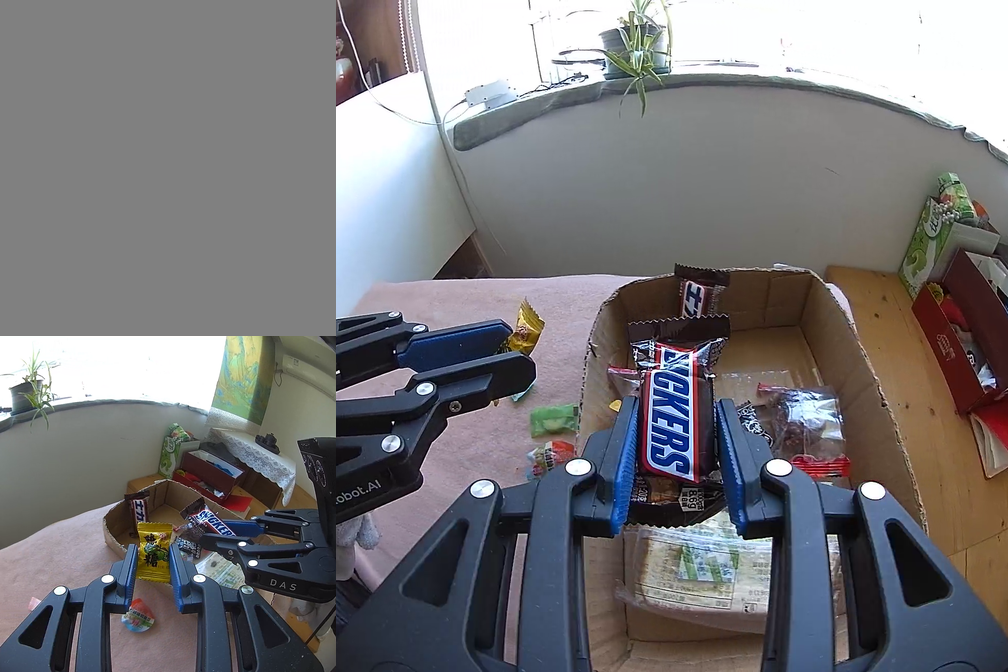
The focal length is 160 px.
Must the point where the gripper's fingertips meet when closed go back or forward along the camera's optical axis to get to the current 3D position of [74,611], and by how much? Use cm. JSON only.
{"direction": "back", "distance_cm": 7.2}

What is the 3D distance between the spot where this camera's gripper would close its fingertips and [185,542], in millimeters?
142

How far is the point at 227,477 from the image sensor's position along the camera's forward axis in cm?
72.0

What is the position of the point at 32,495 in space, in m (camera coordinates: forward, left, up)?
(0.463, 0.536, 0.040)

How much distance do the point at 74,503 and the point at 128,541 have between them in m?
0.549

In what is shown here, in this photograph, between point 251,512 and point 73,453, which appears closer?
point 73,453

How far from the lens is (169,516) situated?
316 mm

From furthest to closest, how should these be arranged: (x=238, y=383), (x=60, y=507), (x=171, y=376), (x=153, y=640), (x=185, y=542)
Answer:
(x=171, y=376), (x=238, y=383), (x=60, y=507), (x=185, y=542), (x=153, y=640)

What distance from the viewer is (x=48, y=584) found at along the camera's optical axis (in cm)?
16.0

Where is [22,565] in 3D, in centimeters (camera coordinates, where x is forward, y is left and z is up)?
(16.2, 23.4, -10.1)

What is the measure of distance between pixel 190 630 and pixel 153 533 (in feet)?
0.504

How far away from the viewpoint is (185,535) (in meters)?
0.274

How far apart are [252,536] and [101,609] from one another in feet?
0.518

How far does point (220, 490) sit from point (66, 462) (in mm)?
723

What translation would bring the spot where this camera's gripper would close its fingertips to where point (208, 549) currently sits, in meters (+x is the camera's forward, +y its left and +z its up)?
(0.021, -0.053, -0.007)

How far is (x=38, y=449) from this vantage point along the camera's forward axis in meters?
0.401

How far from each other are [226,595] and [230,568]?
0.498 feet

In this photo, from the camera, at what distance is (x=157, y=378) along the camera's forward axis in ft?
3.864

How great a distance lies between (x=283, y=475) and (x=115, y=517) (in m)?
1.004

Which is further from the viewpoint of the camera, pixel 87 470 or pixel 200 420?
pixel 200 420

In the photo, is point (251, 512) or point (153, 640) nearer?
point (153, 640)

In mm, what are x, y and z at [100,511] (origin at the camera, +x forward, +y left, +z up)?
(296, 133, -14)

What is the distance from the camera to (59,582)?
17.0cm

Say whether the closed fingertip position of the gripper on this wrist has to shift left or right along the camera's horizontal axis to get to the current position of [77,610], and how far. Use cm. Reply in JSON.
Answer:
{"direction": "left", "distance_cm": 3.2}

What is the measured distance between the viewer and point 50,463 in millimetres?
469

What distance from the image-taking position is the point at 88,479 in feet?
2.120

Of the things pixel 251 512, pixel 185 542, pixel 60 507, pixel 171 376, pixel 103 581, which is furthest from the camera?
pixel 171 376
